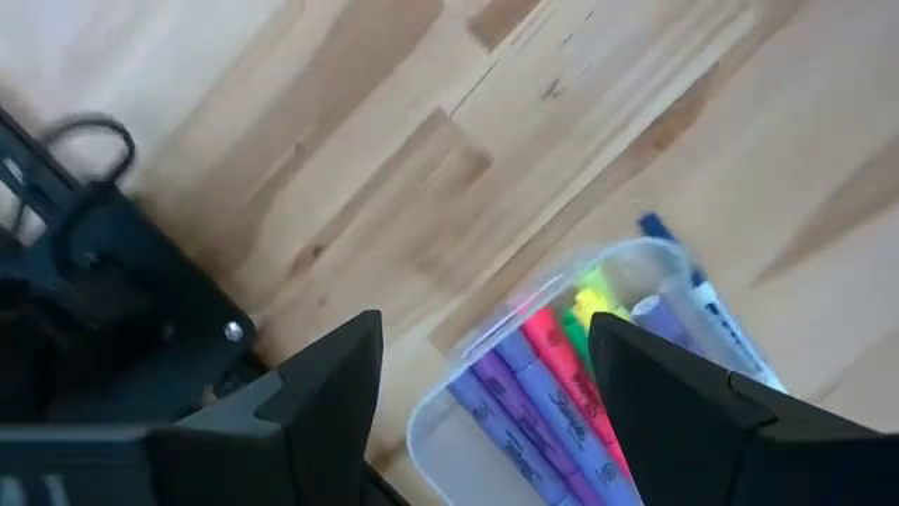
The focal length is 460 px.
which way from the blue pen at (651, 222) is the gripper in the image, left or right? left
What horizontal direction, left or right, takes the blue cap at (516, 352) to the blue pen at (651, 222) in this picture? right
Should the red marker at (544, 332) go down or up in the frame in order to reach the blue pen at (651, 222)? up
